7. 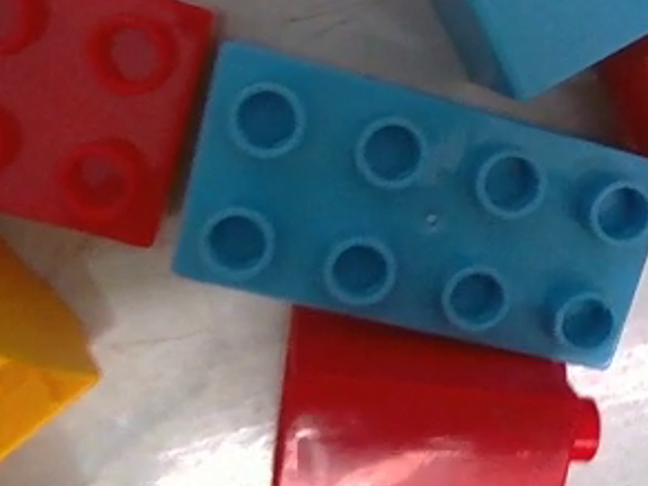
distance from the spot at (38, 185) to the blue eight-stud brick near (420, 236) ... 4.9 centimeters
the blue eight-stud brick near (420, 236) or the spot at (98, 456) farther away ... the spot at (98, 456)
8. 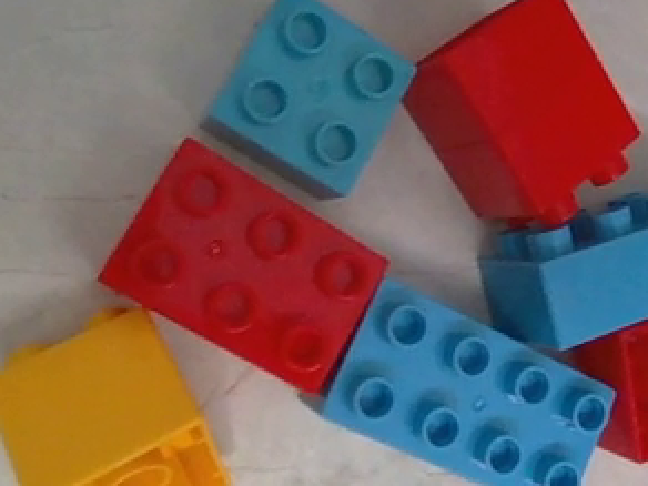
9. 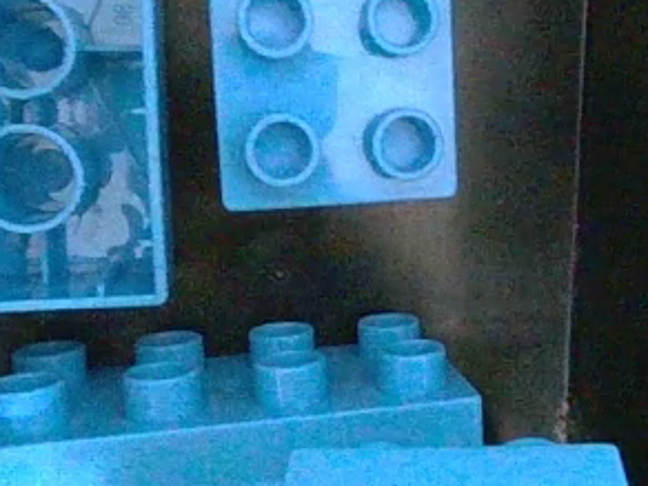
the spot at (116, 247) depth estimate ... 11.8 centimeters
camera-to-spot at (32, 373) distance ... 11.7 centimeters
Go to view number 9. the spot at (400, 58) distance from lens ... 10.9 centimeters
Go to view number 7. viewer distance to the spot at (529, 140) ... 11.3 centimeters
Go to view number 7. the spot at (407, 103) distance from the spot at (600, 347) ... 4.3 centimeters
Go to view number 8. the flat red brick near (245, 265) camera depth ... 17.3 centimeters
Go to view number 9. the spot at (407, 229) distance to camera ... 13.8 centimeters
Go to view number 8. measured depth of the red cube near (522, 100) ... 17.4 centimeters
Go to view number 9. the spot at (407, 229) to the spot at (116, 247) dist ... 4.5 centimeters
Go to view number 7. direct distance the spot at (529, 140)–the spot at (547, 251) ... 1.6 centimeters
